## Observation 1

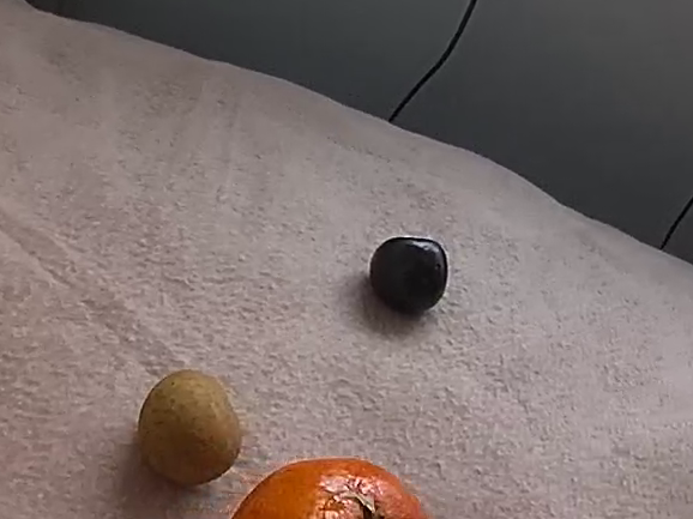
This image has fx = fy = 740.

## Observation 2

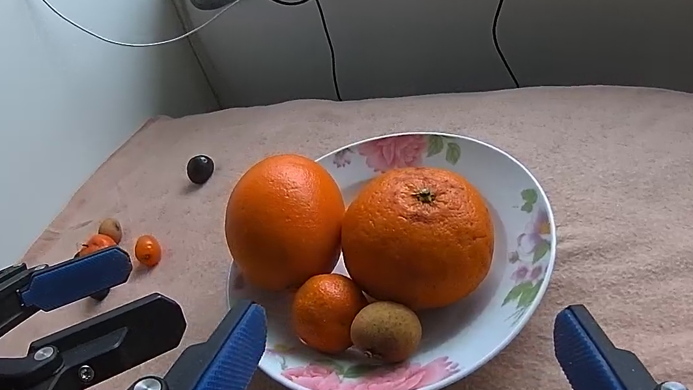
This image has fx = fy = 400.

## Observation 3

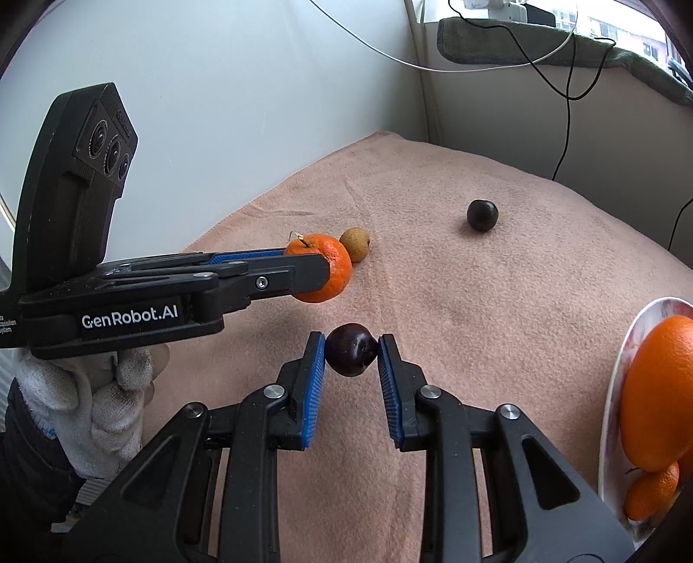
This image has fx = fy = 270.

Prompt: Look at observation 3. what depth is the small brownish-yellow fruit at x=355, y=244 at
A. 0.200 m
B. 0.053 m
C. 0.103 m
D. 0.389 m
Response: A

